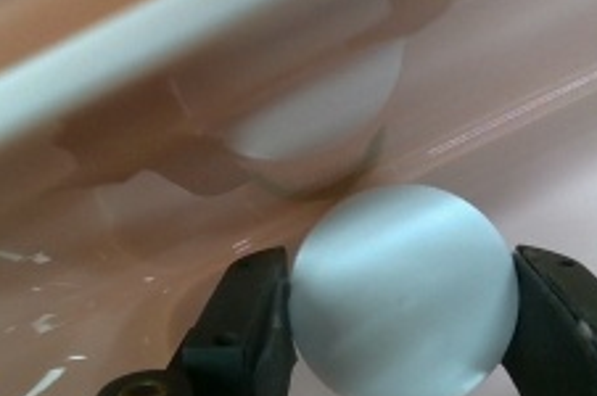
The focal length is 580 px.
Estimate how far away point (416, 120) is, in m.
0.153
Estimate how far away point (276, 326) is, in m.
0.089
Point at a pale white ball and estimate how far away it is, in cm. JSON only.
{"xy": [402, 304], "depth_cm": 9.4}
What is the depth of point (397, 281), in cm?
9.3
